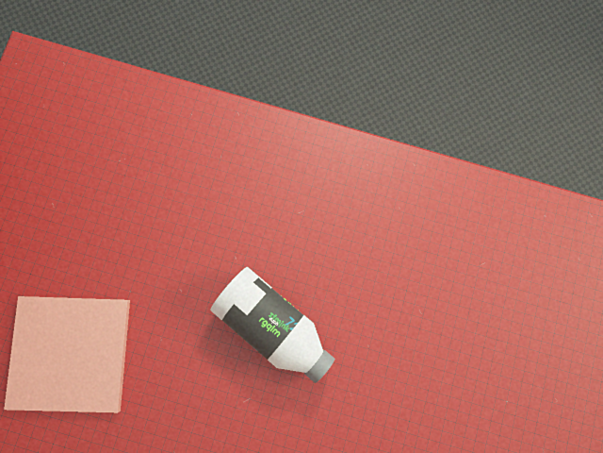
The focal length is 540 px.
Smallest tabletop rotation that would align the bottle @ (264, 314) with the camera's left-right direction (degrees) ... 40
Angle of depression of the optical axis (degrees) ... 80
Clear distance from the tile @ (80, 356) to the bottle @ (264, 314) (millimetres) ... 87
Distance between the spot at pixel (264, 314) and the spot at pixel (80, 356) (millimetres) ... 190
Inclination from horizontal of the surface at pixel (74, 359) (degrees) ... 0
